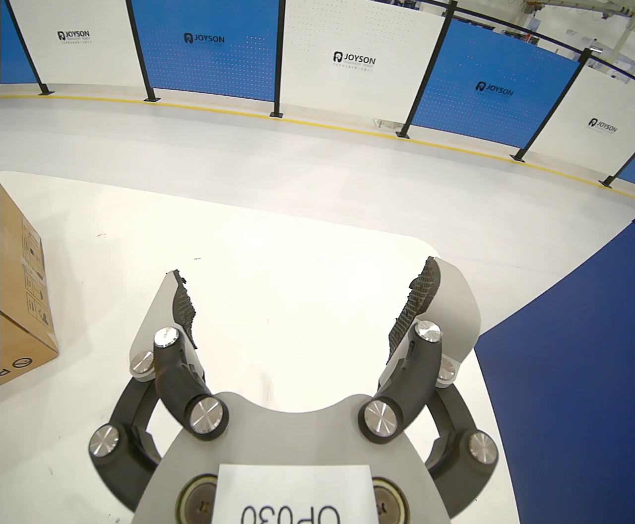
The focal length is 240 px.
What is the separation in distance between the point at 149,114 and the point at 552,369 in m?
3.13

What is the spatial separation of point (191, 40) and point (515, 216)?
3162 mm

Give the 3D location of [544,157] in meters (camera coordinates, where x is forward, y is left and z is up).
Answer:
(2.432, -2.753, 1.126)

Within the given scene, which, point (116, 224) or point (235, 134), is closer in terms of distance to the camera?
point (116, 224)

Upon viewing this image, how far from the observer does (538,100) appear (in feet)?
6.72

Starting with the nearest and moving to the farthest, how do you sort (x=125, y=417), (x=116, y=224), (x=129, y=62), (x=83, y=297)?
(x=125, y=417) < (x=83, y=297) < (x=116, y=224) < (x=129, y=62)

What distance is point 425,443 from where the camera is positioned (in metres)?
0.25

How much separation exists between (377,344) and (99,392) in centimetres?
33.0

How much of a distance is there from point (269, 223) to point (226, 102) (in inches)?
107.45

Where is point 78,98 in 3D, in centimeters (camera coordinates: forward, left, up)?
(242.6, 239.0, 172.3)

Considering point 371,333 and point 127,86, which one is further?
point 127,86

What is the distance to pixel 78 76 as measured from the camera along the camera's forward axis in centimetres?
233.7

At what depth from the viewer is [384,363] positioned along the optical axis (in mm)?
307

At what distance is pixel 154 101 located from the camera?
2.48m

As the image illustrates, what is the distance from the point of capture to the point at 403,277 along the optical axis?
1.327 ft

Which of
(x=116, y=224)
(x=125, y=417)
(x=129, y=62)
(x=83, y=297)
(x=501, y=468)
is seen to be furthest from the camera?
(x=129, y=62)

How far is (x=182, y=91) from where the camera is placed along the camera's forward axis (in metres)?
2.49

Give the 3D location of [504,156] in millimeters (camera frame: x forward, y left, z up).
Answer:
(2498, -2279, 1130)

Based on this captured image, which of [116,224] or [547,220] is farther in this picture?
[547,220]

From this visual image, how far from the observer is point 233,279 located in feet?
1.21

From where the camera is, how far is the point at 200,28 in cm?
202.2

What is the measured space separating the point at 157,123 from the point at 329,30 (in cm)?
173.6

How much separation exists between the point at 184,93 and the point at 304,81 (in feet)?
4.25
